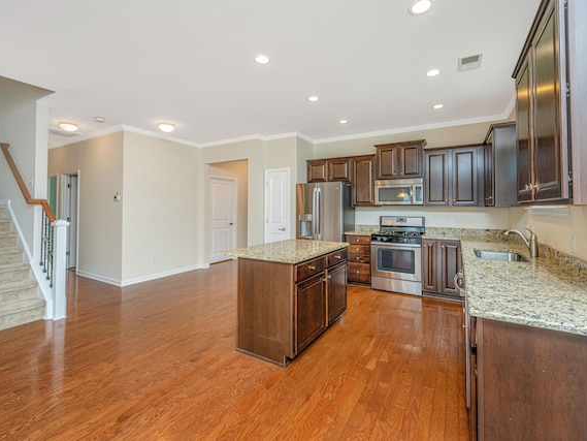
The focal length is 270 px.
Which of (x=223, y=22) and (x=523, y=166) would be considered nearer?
(x=523, y=166)

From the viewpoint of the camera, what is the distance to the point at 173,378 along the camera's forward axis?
2213 mm

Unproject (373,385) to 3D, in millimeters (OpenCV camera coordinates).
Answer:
(619, 1269, 2110)

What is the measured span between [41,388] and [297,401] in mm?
1922

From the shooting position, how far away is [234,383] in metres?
2.16

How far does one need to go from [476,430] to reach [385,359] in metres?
1.16

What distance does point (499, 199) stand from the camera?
314 centimetres

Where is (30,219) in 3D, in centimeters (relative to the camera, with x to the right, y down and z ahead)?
(-361, -2, 379)

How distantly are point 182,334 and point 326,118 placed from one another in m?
3.66

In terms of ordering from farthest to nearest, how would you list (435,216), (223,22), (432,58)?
(435,216) > (432,58) > (223,22)

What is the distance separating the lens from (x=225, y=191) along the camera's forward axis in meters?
7.30

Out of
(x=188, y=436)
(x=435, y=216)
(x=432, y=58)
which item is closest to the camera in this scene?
(x=188, y=436)

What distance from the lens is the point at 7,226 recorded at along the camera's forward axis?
4149 mm

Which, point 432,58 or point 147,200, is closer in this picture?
point 432,58

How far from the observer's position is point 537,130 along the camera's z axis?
1.48 meters

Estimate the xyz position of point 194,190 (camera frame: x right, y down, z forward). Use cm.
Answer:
(-219, -66, 609)

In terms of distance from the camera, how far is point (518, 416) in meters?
1.14

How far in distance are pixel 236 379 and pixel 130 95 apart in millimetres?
3609

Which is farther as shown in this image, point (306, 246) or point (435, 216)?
point (435, 216)

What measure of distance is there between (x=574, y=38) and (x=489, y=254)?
7.73 feet

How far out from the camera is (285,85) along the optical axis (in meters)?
3.24

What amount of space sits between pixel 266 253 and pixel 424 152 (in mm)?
3303

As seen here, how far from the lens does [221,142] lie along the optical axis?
19.2 ft
